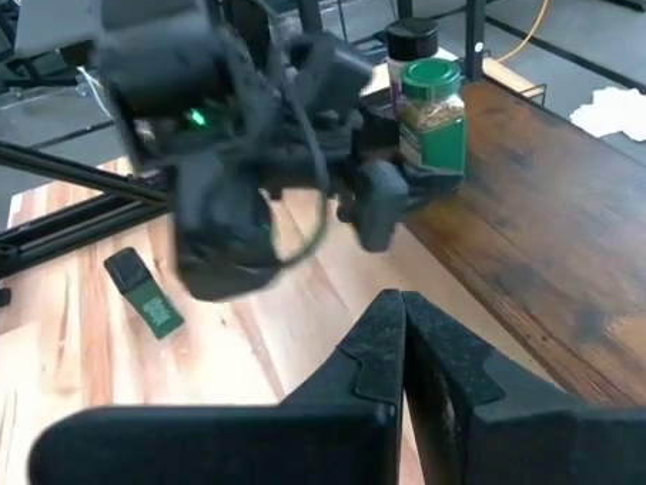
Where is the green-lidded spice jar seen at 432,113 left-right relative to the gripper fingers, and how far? Right 44 mm.
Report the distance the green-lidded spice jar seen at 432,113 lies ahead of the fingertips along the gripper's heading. 260 mm.
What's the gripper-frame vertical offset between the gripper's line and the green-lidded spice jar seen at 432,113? Up 16 mm.
